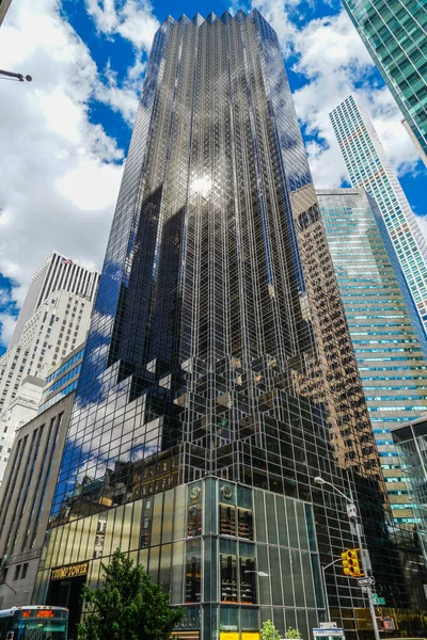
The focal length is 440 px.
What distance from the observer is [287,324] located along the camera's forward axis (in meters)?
62.9

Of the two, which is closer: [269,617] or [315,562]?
[269,617]

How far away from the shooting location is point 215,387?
5303cm

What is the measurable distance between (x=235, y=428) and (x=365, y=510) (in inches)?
782

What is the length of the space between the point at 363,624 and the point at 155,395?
1188 inches

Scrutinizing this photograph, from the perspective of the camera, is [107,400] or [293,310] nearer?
[107,400]

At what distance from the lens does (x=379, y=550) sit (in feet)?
170

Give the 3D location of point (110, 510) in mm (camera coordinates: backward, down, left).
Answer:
(-42469, 18261, 9872)

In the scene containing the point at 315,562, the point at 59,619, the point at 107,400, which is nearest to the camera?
the point at 59,619

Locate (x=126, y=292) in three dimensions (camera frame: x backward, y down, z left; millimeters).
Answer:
(-65438, -4020, 12847)

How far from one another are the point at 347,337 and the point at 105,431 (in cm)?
4011

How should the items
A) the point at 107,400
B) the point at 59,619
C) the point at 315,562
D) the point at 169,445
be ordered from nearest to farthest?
1. the point at 59,619
2. the point at 315,562
3. the point at 169,445
4. the point at 107,400

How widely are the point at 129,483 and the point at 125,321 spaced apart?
2478 centimetres

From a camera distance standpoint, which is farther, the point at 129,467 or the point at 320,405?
the point at 320,405

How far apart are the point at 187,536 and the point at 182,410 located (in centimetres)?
1810

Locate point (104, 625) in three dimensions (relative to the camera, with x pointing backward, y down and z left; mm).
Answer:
(-20469, 14126, 5054)

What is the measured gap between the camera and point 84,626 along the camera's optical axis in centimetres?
2103

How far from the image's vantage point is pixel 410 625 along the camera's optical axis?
163ft

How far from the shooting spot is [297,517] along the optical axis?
40188 millimetres

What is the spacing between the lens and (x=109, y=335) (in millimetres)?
60344

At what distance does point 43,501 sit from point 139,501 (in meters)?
22.1

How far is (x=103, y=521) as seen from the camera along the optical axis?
1663 inches

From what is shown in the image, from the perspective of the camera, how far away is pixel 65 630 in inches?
867
